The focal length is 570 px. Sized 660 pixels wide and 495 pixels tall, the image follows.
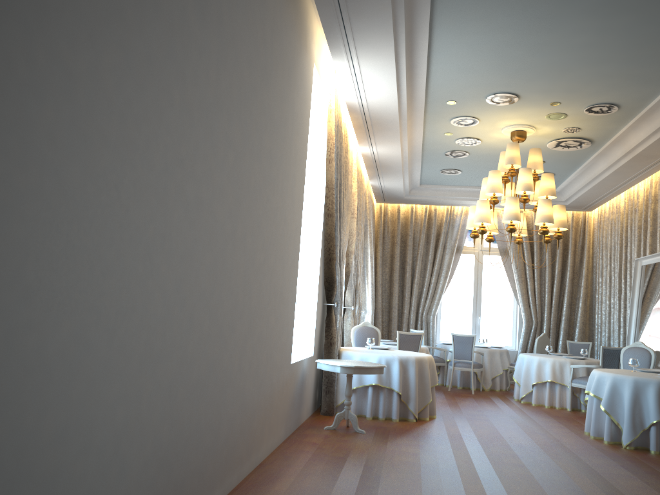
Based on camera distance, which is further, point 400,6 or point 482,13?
point 482,13

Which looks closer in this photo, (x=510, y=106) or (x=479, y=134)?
(x=510, y=106)

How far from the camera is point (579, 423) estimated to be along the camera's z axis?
824 centimetres

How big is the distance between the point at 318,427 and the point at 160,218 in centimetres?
449

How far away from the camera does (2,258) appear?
67.3 inches

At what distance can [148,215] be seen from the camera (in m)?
2.63

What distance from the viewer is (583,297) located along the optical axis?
508 inches

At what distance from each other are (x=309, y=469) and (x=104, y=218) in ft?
10.9

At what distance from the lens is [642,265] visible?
32.0 ft

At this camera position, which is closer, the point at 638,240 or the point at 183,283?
the point at 183,283

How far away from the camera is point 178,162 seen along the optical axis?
292 centimetres

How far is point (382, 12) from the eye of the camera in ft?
17.0

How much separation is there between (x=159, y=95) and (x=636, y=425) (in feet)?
21.4

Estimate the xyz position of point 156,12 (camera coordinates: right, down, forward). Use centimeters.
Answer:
(-79, -107, 260)

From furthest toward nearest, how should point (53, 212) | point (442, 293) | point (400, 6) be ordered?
1. point (442, 293)
2. point (400, 6)
3. point (53, 212)

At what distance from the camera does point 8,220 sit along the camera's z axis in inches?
67.9

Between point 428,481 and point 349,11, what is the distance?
4162mm

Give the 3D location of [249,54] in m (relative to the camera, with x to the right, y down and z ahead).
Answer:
(-0.56, -1.35, 4.01)

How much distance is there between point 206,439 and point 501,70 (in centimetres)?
541

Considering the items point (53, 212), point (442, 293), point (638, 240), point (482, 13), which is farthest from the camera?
point (442, 293)

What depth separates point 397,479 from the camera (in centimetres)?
471

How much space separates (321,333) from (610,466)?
3.79 m

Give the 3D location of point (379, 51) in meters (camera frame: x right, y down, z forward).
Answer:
(0.51, -2.04, 5.97)
